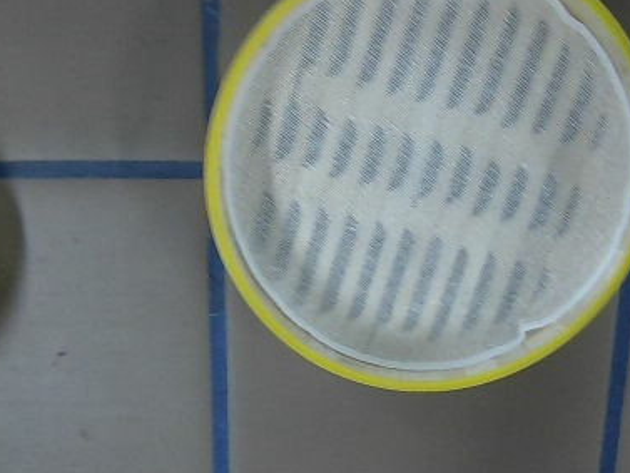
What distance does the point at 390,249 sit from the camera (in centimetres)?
42.6

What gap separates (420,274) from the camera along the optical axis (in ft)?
1.402

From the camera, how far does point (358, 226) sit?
42.4 cm

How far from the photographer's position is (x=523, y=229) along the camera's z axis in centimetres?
42.1

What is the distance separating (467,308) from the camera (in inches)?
16.87

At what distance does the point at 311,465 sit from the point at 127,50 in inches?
10.35

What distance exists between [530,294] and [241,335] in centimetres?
16.8

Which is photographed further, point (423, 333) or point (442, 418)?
point (442, 418)

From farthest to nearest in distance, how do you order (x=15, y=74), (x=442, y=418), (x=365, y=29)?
(x=442, y=418), (x=15, y=74), (x=365, y=29)

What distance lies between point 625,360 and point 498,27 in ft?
0.679

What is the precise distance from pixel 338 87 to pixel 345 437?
0.207 meters

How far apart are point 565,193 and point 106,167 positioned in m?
0.253

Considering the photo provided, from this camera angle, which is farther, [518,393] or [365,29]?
[518,393]

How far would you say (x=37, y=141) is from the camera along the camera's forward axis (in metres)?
0.440

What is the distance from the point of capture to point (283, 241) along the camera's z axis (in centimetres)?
42.5

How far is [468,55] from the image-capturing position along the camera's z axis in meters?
0.408

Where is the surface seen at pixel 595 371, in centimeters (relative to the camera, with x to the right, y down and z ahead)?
(16.7, 8.0, 45.5)

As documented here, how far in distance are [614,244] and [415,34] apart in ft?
0.493

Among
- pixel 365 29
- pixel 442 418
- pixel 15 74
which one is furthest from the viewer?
pixel 442 418

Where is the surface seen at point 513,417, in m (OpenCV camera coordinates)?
(0.120, 0.109, 0.461)

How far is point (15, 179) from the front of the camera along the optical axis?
444 mm

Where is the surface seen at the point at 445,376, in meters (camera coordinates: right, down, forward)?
(0.069, 0.075, 0.409)

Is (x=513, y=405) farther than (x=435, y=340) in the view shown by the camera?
Yes
